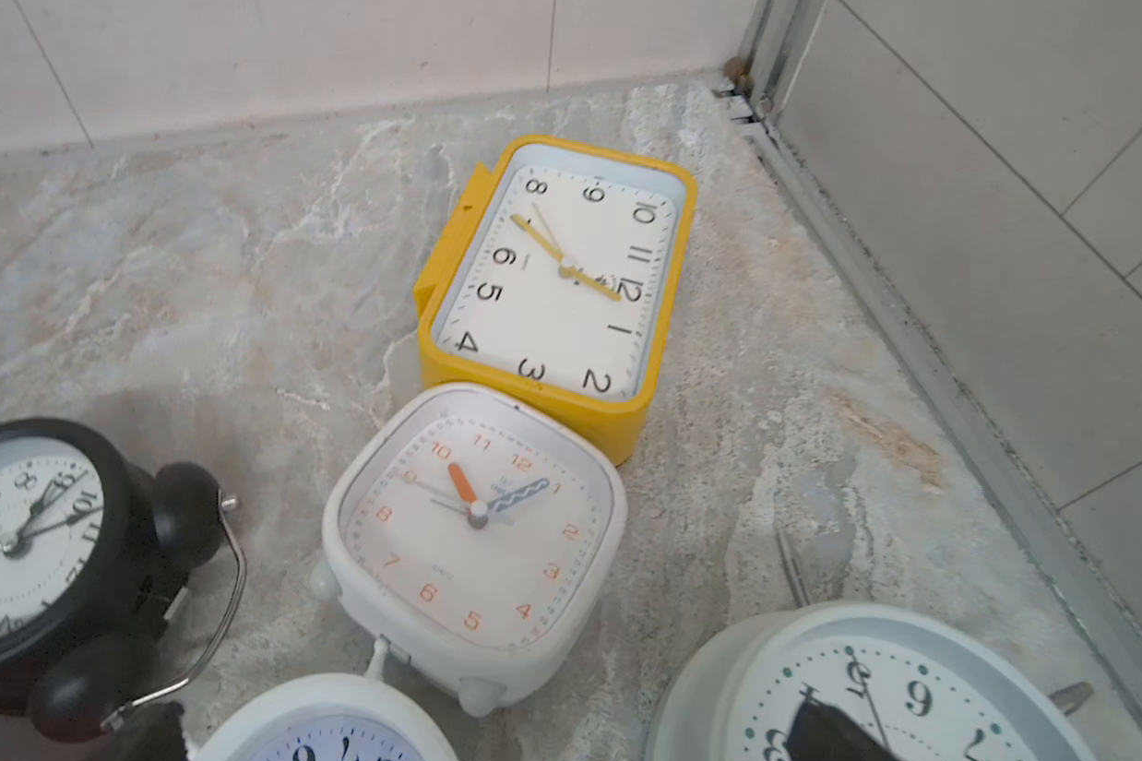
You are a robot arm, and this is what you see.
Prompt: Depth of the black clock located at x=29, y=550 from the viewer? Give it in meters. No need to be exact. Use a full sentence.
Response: The estimated depth of the black clock located at x=29, y=550 from the camera is 0.20 meters.

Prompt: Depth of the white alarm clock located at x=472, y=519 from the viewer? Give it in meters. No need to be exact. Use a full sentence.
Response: The estimated depth of the white alarm clock located at x=472, y=519 from the camera is 0.21 meters.

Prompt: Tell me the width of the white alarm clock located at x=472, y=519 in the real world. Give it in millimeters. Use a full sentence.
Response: The real-world width of the white alarm clock located at x=472, y=519 is close to 91 millimeters.

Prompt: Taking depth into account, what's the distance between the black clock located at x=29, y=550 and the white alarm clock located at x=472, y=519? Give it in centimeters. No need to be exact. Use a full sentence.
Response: The black clock located at x=29, y=550 and the white alarm clock located at x=472, y=519 sit about 14 centimeters from each other.

